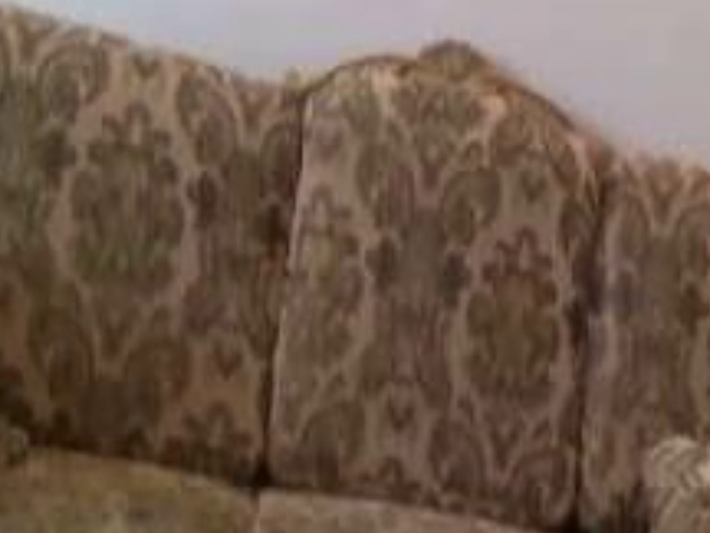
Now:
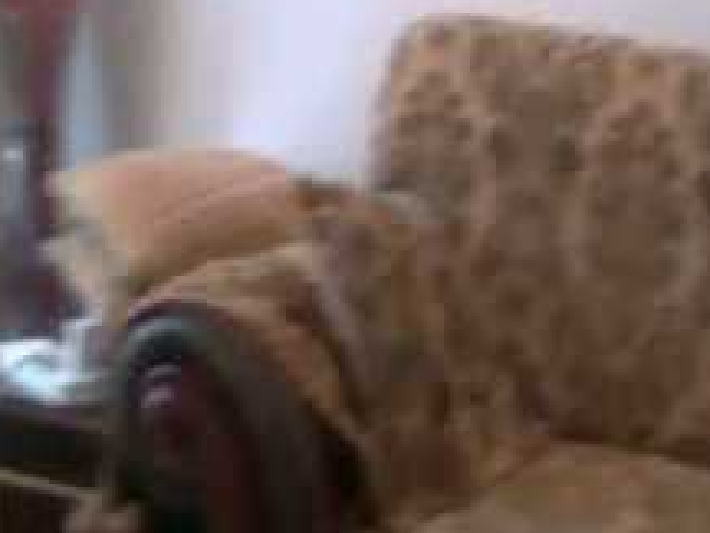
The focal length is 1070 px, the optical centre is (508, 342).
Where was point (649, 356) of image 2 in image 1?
[139, 362]
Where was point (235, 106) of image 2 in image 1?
out of view
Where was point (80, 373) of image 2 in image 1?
out of view
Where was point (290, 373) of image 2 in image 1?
out of view
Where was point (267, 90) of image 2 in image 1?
out of view
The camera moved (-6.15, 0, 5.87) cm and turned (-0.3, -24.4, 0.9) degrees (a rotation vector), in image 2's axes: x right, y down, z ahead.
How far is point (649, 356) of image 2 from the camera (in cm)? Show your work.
Match in image 1: (139, 362)
Lens distortion: small
With the camera's turn undone = (139, 362) rotated by (0.3, 24.4, -0.9) degrees = (609, 357)
Disparity in x = 609 - 649 = -40 px
Pixels from centre = 609 - 508 = 101 px
Depth = (focal length × move right - pixels from centre × move ahead) / disparity = (1070 × (-6.15) - 101 × 5.87) / (-40) = (-6580.5 - 592.87) / (-40) = -7173.37 / (-40) = 179.3 cm
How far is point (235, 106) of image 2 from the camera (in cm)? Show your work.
Match in image 1: out of view, so can't triangulate
Estimated depth ≈ 236.0 cm
